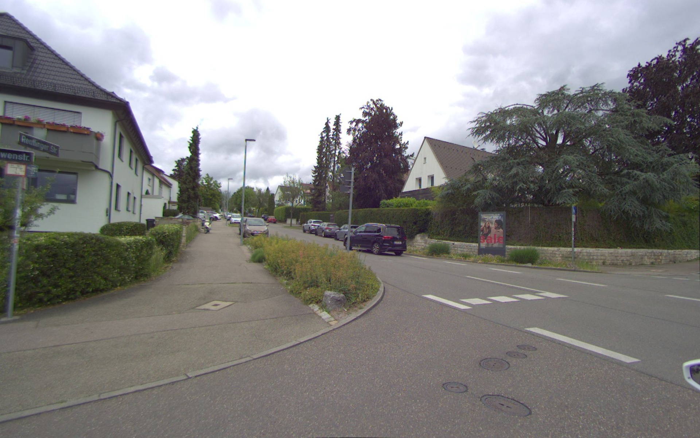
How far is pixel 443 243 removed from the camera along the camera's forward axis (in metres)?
20.0

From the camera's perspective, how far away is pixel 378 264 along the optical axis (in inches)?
539

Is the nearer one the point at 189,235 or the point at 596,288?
the point at 596,288

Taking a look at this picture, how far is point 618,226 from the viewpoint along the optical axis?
68.7 ft

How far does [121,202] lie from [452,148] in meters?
33.2

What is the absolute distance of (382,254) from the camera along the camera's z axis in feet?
60.5

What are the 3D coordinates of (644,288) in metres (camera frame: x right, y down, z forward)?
(7.99, 1.74, 9.82)

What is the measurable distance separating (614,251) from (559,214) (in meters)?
3.31

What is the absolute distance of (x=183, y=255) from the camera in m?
14.1

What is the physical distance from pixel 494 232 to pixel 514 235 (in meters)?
3.97

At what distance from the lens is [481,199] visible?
22.4 metres

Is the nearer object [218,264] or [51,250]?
[51,250]

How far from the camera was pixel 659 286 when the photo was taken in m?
9.90

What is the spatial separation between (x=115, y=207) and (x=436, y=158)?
29303mm

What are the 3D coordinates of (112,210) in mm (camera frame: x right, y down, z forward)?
(-12990, -562, 19372)

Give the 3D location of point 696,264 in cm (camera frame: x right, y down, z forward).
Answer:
(1722, 208, 1799)

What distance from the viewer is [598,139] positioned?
19.3m

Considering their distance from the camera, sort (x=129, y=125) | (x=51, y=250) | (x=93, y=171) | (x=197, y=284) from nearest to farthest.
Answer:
(x=51, y=250), (x=197, y=284), (x=93, y=171), (x=129, y=125)

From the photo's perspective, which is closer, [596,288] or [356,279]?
[356,279]

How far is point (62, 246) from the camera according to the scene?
6.81 metres

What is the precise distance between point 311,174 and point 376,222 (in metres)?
30.5

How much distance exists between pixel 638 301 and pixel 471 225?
53.6ft

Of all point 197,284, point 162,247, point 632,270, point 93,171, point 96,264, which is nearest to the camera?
point 96,264
